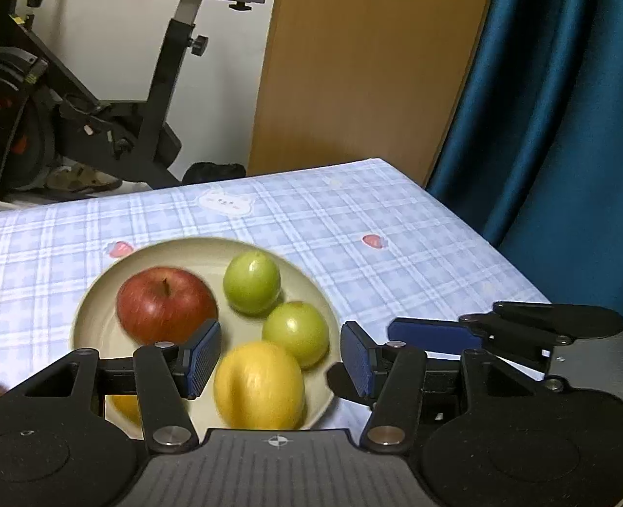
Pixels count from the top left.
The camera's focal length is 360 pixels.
| the spot at pixel column 332, row 172-the spot at pixel column 242, row 351 closer to camera | The spot at pixel column 242, row 351 |
| red apple (x, y) | column 163, row 302 |
| pixel of the cream plate | column 90, row 302 |
| depth reading for the yellow fruit near column 258, row 385 | 7.5 inches |
| farther from lens, the checked tablecloth near column 334, row 215 or the spot at pixel column 259, row 40 | The spot at pixel column 259, row 40 |
